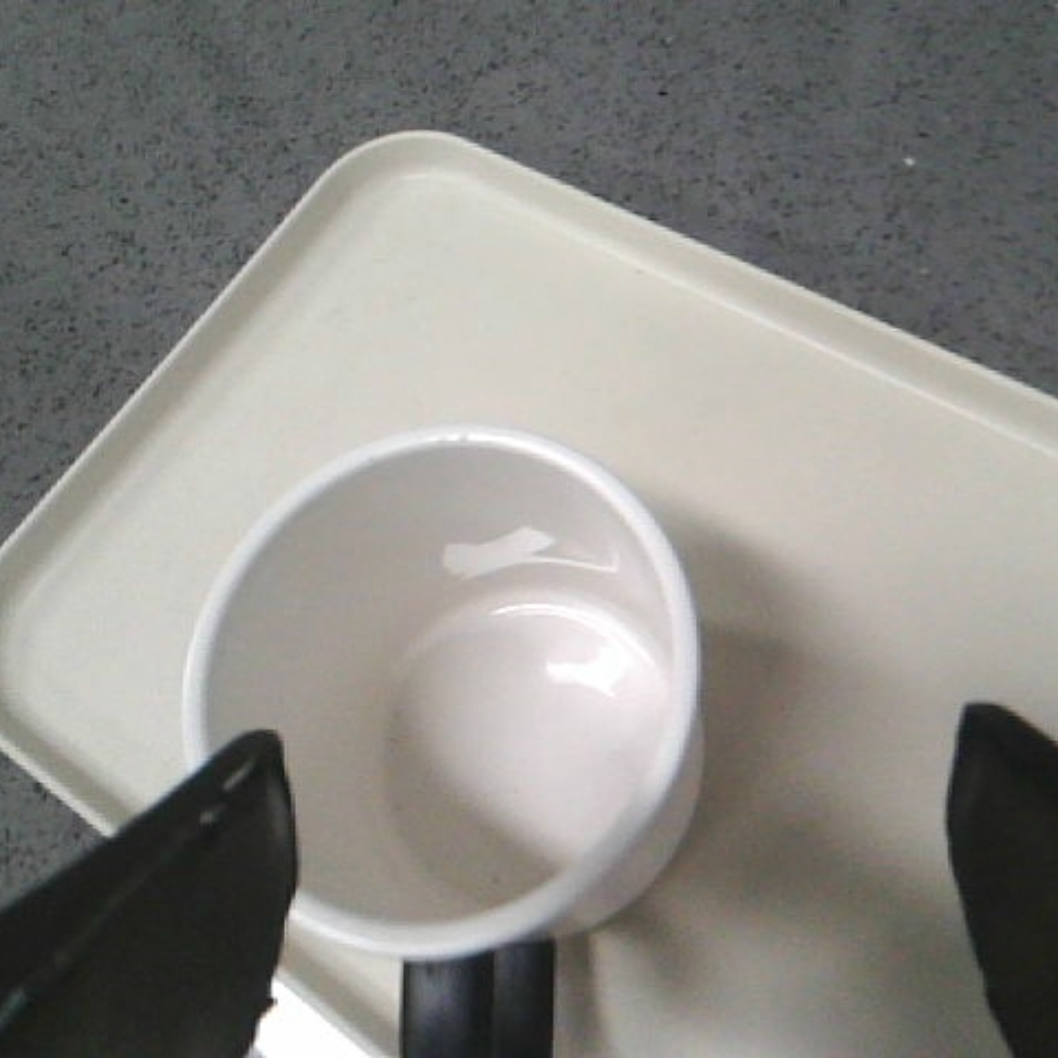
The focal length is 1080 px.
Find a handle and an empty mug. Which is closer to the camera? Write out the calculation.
Handle: at (481, 1008), depth ~ 20.6 cm
Empty mug: at (446, 686), depth ~ 28.1 cm
Comparison: 20.6 < 28.1
Answer: handle
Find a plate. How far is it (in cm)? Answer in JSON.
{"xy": [951, 532], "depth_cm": 28.0}
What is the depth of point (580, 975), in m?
0.249
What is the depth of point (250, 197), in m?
0.360
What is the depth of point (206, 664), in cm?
21.1
